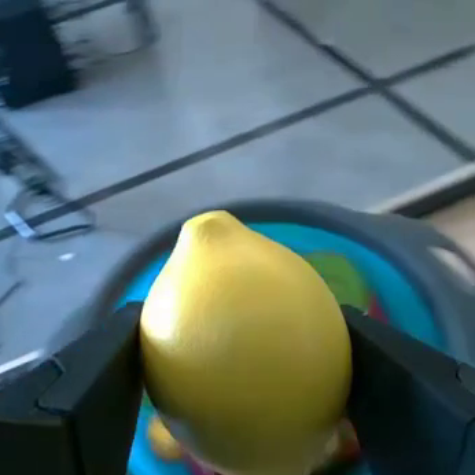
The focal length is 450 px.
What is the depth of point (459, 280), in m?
0.232
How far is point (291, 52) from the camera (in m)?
2.539
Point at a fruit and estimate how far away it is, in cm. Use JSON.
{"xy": [245, 342], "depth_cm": 7.7}
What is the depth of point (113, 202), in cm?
195.4
